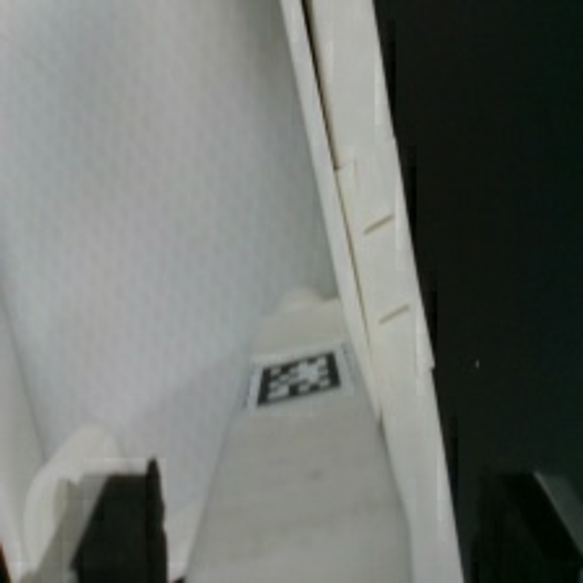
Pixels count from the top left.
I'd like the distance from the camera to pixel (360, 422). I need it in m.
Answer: about 0.085 m
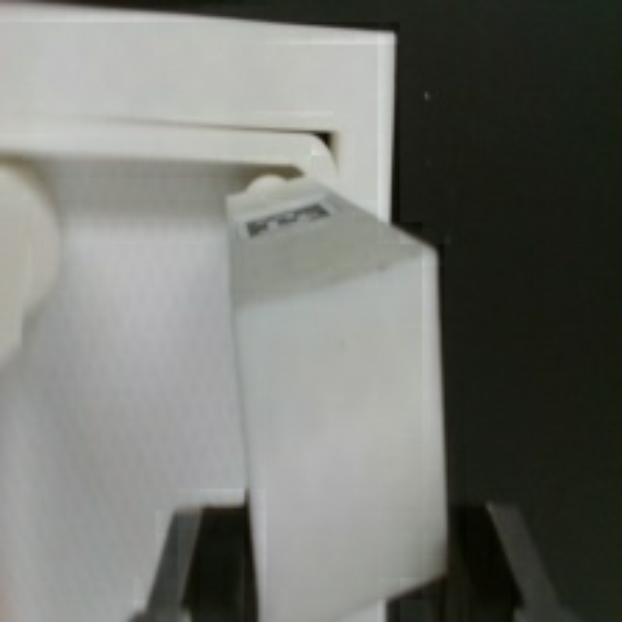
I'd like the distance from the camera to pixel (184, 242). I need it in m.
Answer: about 0.185 m
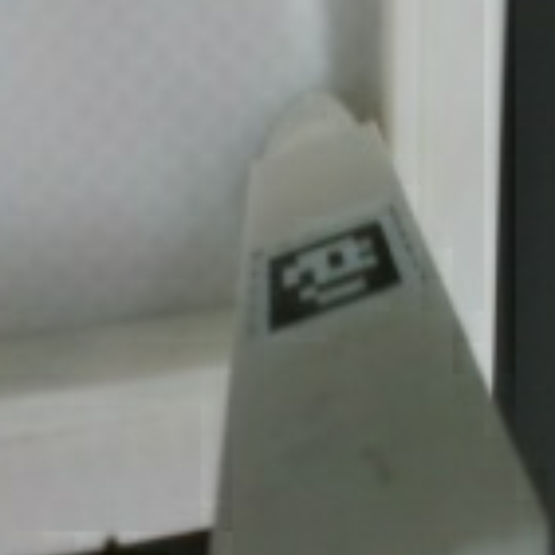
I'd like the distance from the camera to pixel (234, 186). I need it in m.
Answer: about 0.184 m
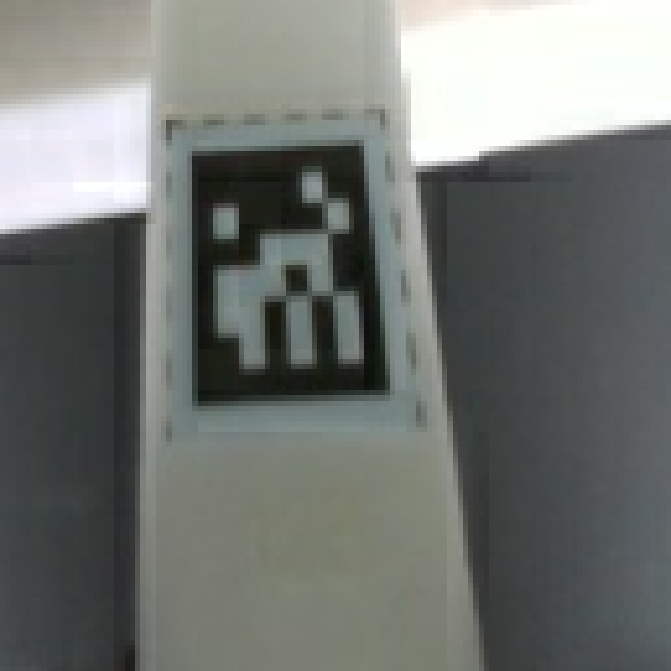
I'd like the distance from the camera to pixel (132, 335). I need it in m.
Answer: about 0.245 m
